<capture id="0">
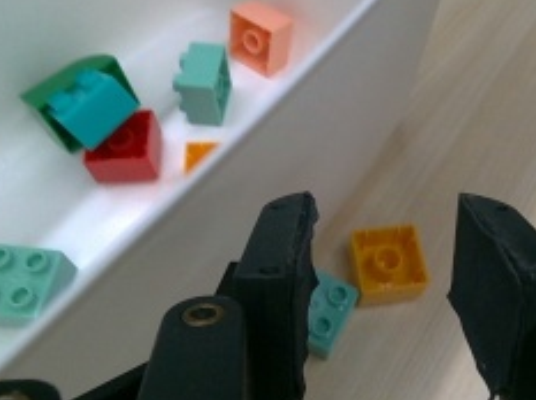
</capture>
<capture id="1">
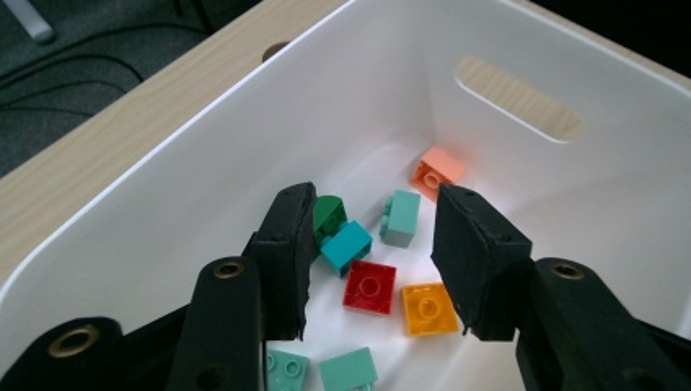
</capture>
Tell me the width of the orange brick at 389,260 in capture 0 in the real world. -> Roughly 3.5 centimeters.
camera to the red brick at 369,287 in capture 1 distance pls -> Somewhere near 23.8 centimeters.
